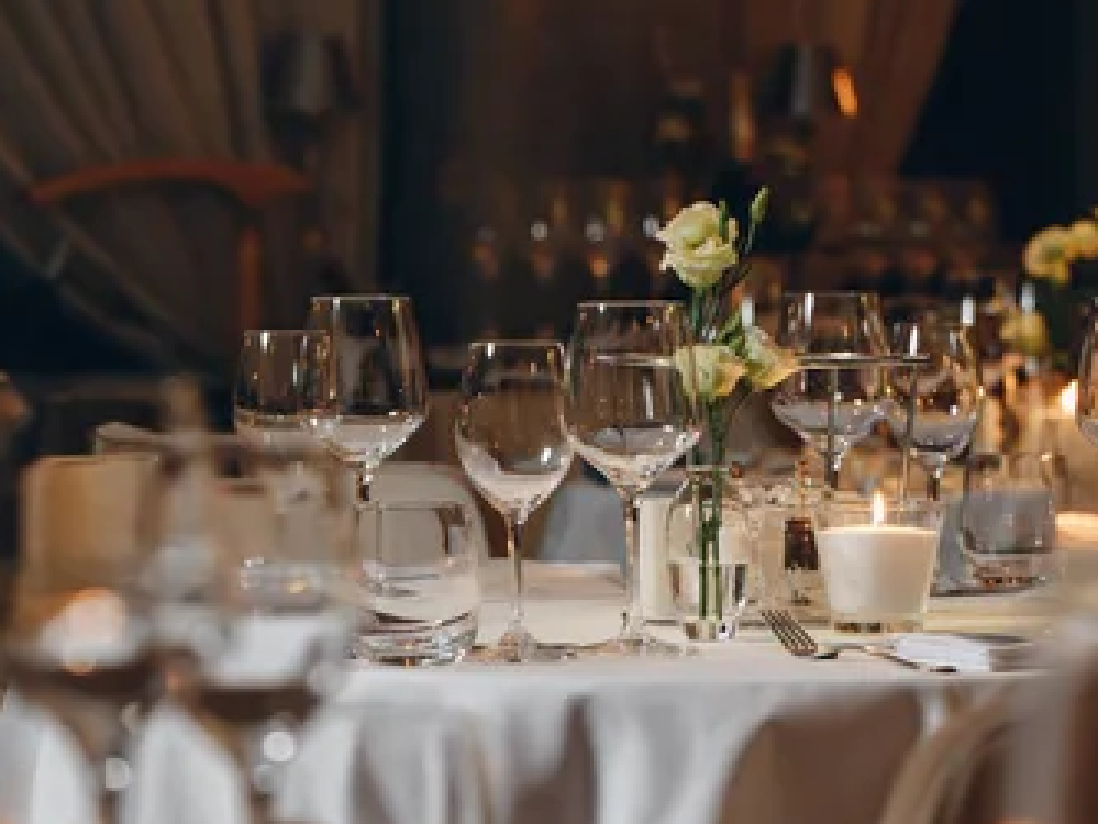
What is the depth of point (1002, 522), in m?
2.989
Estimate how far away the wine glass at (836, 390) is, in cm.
294.9
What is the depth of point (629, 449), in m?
2.605
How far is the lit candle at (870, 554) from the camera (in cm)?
267.2
